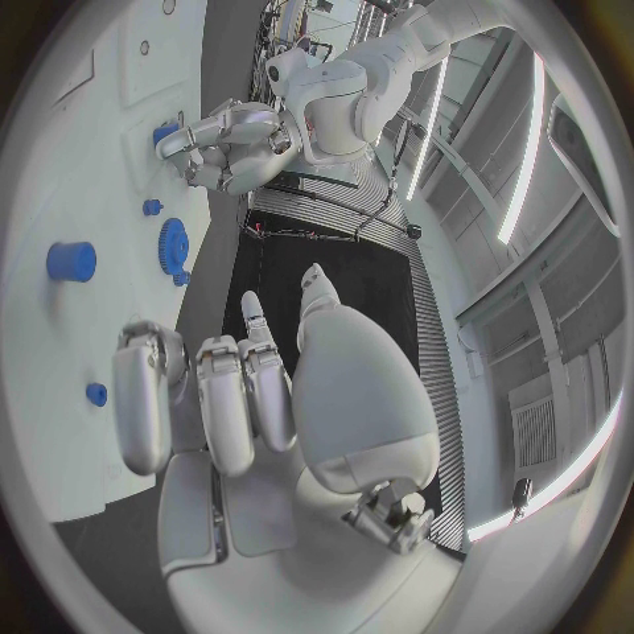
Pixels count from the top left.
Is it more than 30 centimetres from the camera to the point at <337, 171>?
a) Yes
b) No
a
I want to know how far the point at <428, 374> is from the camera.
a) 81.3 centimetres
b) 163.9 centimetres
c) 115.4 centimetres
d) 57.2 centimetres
c
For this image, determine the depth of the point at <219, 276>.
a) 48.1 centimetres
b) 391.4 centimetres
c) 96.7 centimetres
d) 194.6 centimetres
a
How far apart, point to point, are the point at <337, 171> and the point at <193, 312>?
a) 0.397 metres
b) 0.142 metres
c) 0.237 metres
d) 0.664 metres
d
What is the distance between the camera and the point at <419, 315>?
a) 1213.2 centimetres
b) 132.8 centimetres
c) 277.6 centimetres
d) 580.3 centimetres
b
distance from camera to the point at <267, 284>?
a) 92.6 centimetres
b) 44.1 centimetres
a
